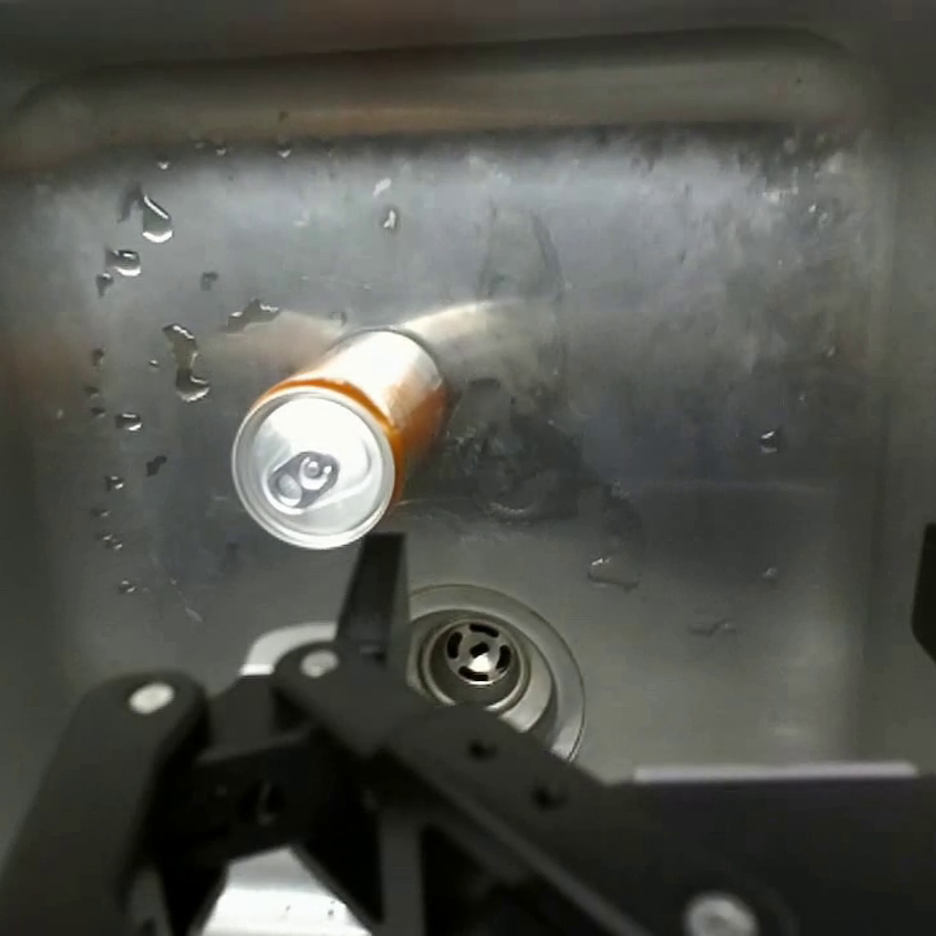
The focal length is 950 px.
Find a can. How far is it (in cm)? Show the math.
Pixel: (339, 427)
Opposite edges: (285, 379), (400, 494)
Size in pixels = sqrt((400 - 285)^2 + (494 - 379)^2) = 163 px
True size: about 5.1 cm
Distance from the camera = focal length * true size / size in pixels = 950 * 5.1 / 163 = 29.7 cm
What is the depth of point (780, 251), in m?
0.355
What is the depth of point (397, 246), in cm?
37.5
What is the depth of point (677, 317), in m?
0.370
